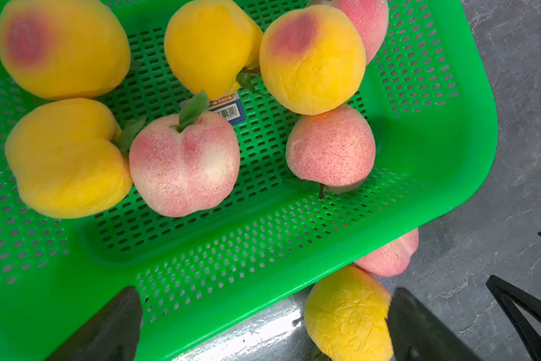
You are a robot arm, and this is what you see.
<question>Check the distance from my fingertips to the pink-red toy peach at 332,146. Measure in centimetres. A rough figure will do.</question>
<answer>14 centimetres.</answer>
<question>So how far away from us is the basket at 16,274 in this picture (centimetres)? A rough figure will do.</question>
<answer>17 centimetres.</answer>
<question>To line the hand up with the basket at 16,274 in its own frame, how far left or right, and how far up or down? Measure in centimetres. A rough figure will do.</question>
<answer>15 centimetres left, 6 centimetres down.</answer>
